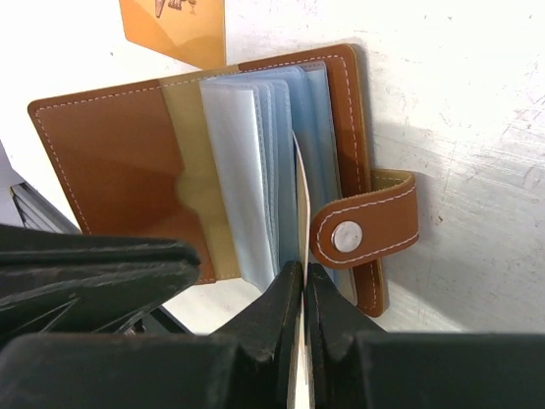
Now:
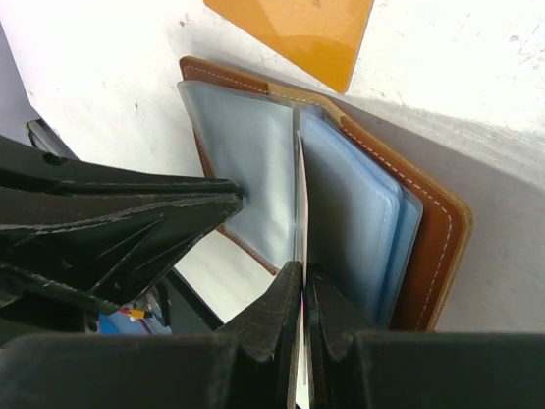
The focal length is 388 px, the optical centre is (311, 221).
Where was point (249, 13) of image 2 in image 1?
[155, 35]
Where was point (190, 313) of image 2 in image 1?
[168, 338]
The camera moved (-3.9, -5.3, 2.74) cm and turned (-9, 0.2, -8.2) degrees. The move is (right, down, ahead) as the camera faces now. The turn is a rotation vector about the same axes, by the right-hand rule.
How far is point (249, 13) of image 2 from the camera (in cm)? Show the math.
Match in image 1: (155, 35)
Lens distortion: small
Corrected for the turn = (155, 35) rotated by (9, -0.2, 8.2) degrees = (173, -71)
Parallax in y = -71 - 13 = -84 px
Pixels from centre = -71 - 221 = -292 px
Depth = (focal length * move down - pixels from centre * move ahead) / parallax = (388 * (-5.3) - (-292) * 2.74) / (-84) = (-2056.4 - (-800.08)) / (-84) = -1256.32 / (-84) = 15.0 cm
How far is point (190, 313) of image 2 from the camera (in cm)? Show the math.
Match in image 1: (168, 338)
Lens distortion: small
Corrected for the turn = (168, 338) rotated by (9, -0.2, 8.2) degrees = (160, 254)
Parallax in y = 254 - 313 = -59 px
Pixels from centre = 254 - 221 = 33 px
Depth = (focal length * move down - pixels from centre * move ahead) / parallax = (388 * (-5.3) - 33 * 2.74) / (-59) = (-2056.4 - 90.42) / (-59) = -2146.82 / (-59) = 36.4 cm
